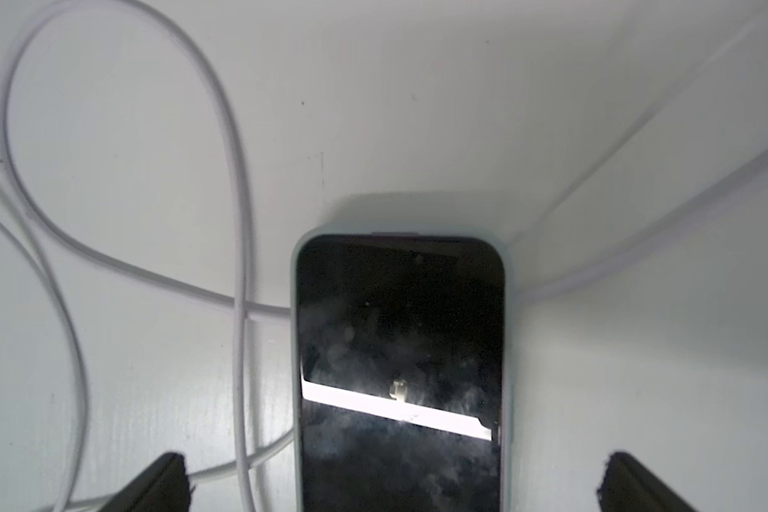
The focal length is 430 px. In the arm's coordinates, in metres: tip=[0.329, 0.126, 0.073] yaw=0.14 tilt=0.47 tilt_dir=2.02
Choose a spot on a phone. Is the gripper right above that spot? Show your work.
Phone: pixel (400, 302)
Where the gripper would land: (416, 393)
Offset right in the image: about -0.006 m
Offset up in the image: about 0.028 m
Image right, in the arm's axes = (cos(yaw), sin(yaw)) = (cos(0.14), sin(0.14)) = (0.990, 0.140)
Image up, in the arm's axes = (-sin(yaw), cos(yaw)) = (-0.140, 0.990)
Move = offset right * image right + offset up * image up = -0.006 * (0.990, 0.140) + 0.028 * (-0.140, 0.990) = (-0.010, 0.027) m
Target = tip + move = (0.329, 0.126) + (-0.010, 0.027) = (0.319, 0.153) m
Distance to move = sqrt((-0.010)^2 + 0.027^2) = 0.029 m
Lined up (within 0.02 m)? 0.029 >= 0.02, so no
